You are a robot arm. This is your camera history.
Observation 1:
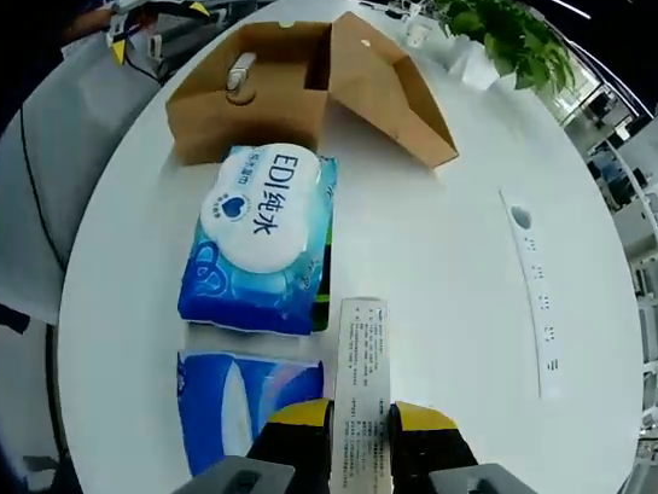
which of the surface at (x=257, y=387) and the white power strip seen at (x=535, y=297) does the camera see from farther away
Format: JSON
{"estimate": "white power strip seen at (x=535, y=297)"}
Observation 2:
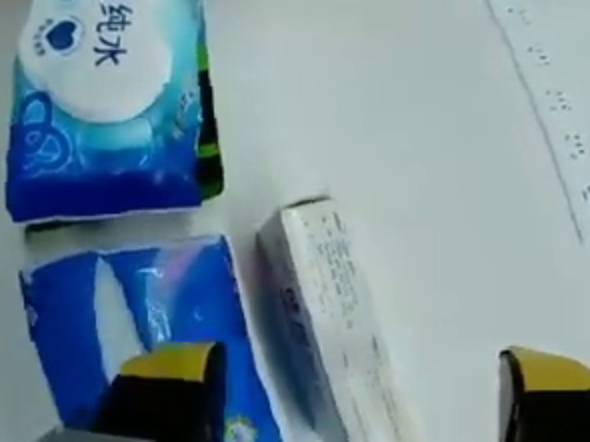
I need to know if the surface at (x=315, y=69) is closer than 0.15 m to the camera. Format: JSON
{"estimate": false}
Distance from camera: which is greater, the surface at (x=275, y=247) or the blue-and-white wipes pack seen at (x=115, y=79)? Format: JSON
{"estimate": "surface at (x=275, y=247)"}
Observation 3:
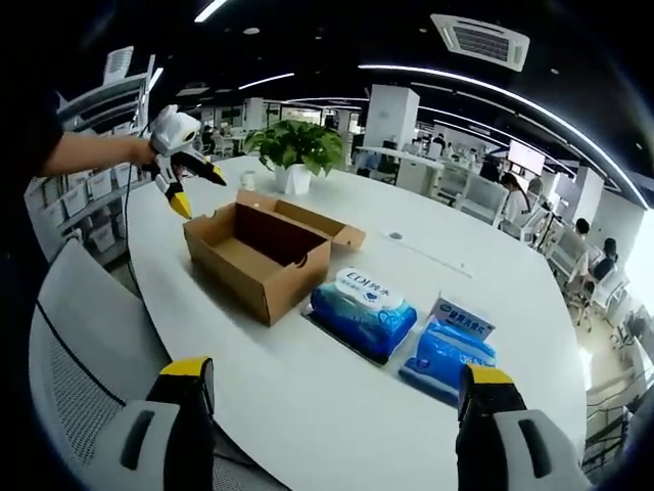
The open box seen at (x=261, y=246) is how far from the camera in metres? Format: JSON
{"estimate_m": 0.472}
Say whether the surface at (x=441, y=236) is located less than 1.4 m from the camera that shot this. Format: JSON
{"estimate": true}
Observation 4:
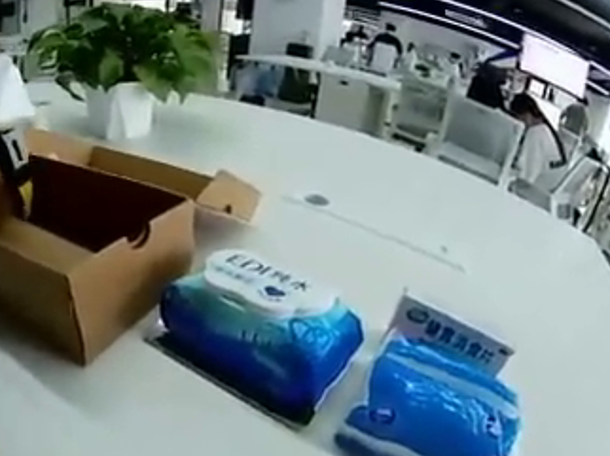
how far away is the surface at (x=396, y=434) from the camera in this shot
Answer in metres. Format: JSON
{"estimate_m": 0.240}
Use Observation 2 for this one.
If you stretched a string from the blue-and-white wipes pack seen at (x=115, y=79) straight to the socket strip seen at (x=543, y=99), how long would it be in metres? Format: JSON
{"estimate_m": 0.314}
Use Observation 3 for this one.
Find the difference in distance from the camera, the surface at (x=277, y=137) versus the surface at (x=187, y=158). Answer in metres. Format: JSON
{"estimate_m": 0.364}
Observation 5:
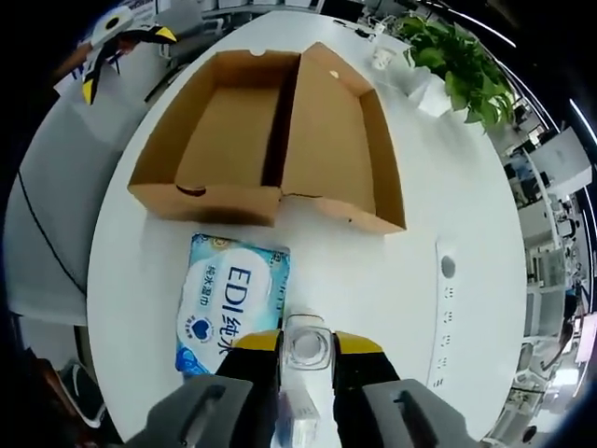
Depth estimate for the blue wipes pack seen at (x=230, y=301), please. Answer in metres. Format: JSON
{"estimate_m": 0.143}
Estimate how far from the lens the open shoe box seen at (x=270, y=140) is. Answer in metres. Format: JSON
{"estimate_m": 0.259}
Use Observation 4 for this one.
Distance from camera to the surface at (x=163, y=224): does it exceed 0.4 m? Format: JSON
{"estimate": false}
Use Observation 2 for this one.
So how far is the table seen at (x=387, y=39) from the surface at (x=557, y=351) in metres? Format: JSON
{"estimate_m": 0.259}
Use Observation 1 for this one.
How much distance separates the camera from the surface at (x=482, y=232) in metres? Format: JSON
{"estimate_m": 0.266}
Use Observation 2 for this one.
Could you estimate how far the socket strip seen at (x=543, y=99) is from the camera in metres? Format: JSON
{"estimate_m": 0.293}
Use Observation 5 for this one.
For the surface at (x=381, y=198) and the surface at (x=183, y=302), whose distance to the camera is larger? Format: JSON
{"estimate": "surface at (x=381, y=198)"}
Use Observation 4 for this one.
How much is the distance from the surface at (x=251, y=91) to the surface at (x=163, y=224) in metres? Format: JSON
{"estimate_m": 4.644}
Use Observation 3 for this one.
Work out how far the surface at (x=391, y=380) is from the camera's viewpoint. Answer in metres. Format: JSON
{"estimate_m": 0.261}
